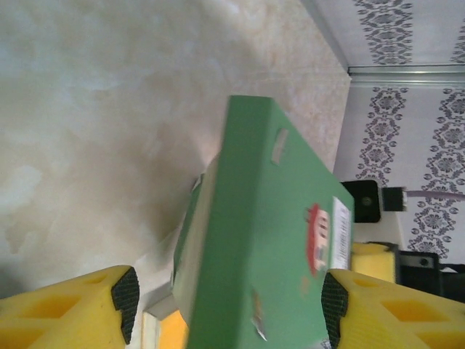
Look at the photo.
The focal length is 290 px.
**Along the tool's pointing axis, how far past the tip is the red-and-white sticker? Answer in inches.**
about 2.0 inches

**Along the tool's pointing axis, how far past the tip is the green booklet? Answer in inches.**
about 0.5 inches

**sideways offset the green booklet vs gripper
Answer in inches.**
right 0.5 inches

